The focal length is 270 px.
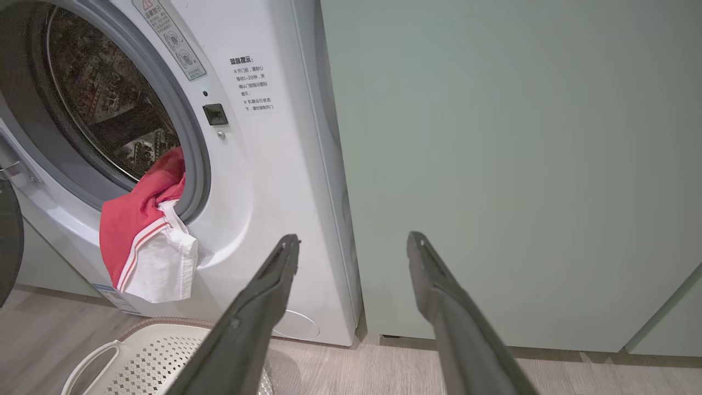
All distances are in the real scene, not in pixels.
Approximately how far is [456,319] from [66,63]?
0.707 meters

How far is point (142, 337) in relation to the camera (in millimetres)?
483

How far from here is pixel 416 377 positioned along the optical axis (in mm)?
488

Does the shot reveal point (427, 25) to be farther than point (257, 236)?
No

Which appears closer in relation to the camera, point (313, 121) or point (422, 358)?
point (313, 121)

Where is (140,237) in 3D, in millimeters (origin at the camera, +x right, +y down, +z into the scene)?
(-314, 58, 391)

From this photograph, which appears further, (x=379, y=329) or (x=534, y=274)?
(x=379, y=329)

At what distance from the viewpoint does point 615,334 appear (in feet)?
1.247

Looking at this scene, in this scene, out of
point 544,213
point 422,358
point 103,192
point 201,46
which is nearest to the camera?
point 201,46

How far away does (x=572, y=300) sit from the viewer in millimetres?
352

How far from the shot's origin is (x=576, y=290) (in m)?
0.339

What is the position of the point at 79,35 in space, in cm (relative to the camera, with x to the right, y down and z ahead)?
(-48.9, -29.6, 44.8)

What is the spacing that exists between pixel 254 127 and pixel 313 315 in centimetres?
34.8

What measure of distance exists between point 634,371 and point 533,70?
0.605 metres

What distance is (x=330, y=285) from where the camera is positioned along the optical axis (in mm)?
409

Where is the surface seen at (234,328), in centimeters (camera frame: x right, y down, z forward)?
(-2.8, 3.2, 6.5)

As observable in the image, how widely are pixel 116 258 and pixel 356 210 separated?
0.396 m

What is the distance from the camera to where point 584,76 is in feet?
0.669

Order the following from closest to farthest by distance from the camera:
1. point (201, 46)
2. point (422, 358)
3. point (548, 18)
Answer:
point (548, 18) < point (201, 46) < point (422, 358)

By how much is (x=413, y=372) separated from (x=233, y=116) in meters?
0.528

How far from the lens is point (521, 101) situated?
0.730 ft

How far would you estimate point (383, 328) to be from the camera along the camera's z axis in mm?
465

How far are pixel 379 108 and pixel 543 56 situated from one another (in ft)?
0.441
